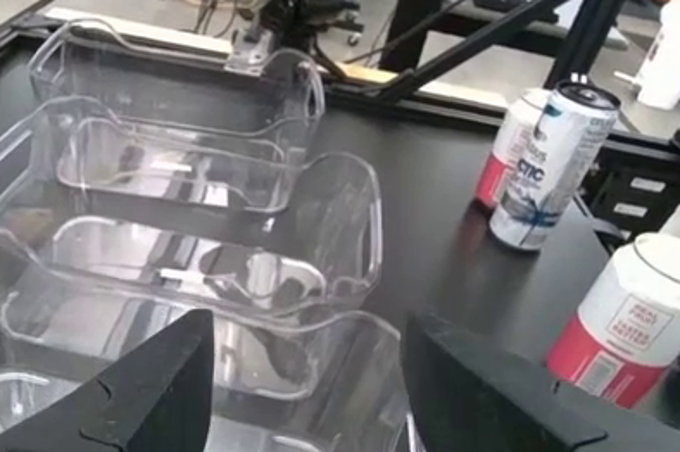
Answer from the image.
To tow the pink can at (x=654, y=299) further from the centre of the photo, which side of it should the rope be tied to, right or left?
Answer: Right
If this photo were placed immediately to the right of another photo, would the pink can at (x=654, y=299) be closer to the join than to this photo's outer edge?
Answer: No
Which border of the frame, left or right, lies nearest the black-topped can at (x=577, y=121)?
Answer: Right
